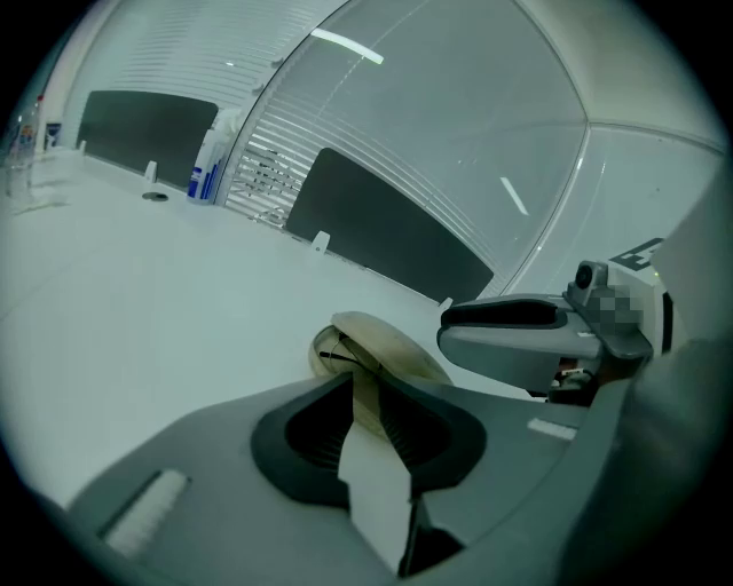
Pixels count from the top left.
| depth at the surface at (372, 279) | 485 mm |
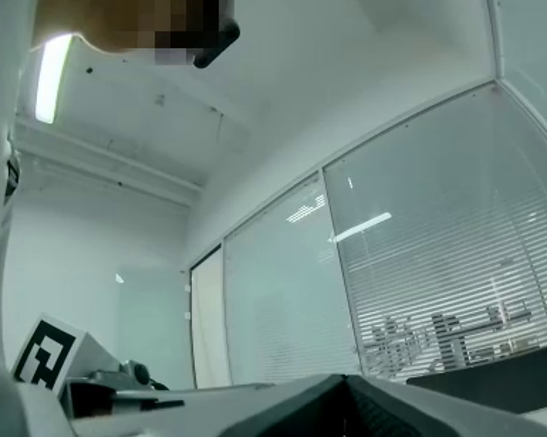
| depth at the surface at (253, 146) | 2472 mm |
